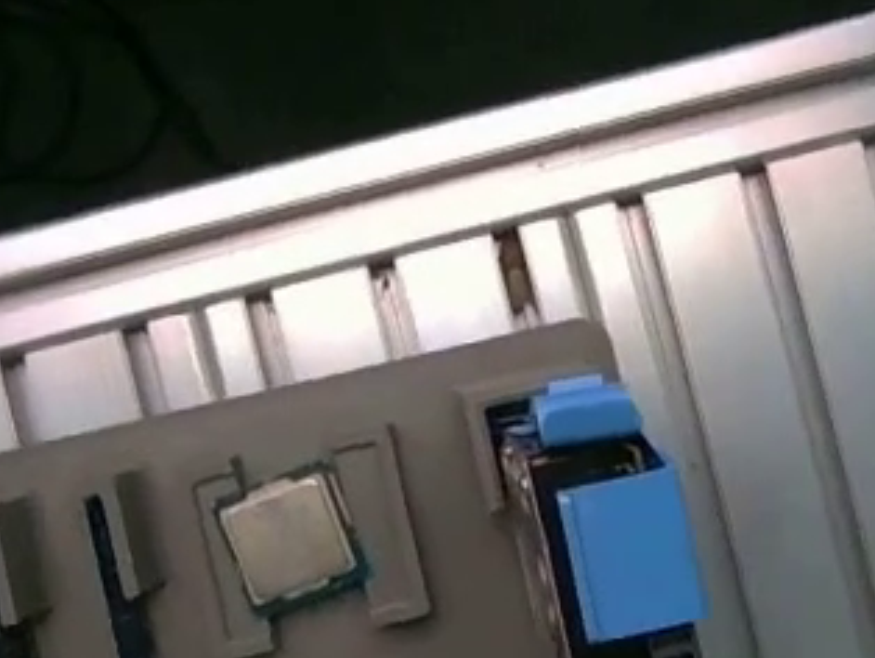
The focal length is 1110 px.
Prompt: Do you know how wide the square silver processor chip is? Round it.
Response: 3 cm

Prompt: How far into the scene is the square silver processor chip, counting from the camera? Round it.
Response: 32 cm

